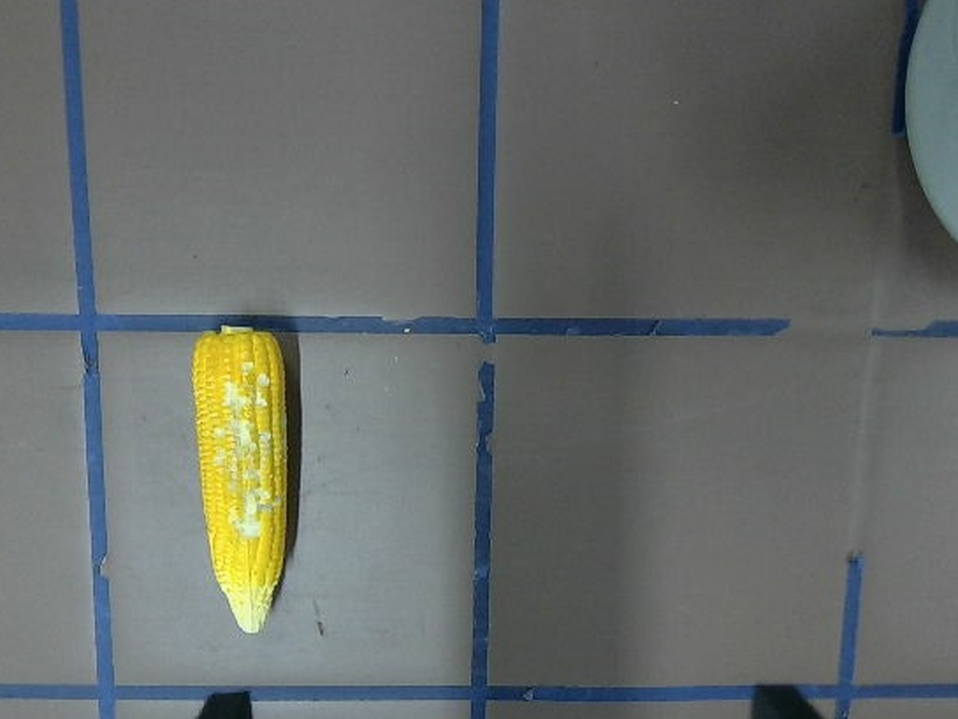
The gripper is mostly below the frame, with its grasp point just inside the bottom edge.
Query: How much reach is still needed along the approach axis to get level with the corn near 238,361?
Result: 29 centimeters
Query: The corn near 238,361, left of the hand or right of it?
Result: left
